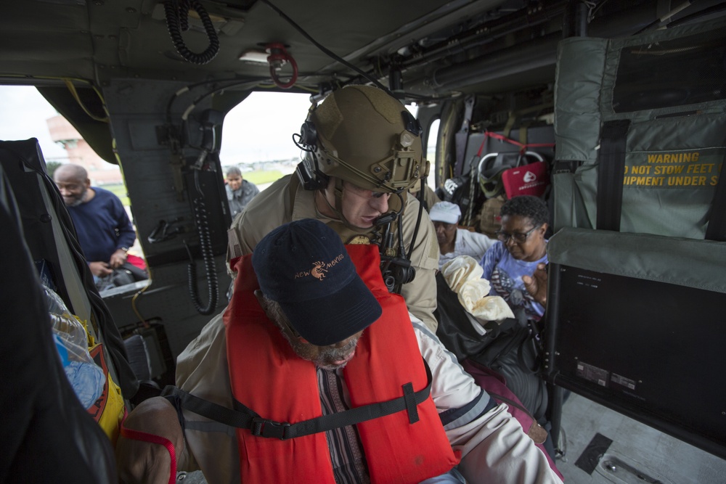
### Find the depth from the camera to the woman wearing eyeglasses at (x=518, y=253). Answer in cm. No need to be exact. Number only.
155

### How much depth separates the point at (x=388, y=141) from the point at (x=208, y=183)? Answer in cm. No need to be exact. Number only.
96

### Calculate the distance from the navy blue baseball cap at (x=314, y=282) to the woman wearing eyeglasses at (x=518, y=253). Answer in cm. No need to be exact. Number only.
104

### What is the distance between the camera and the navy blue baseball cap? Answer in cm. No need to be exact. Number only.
75

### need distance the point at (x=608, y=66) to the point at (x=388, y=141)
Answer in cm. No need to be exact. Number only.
58

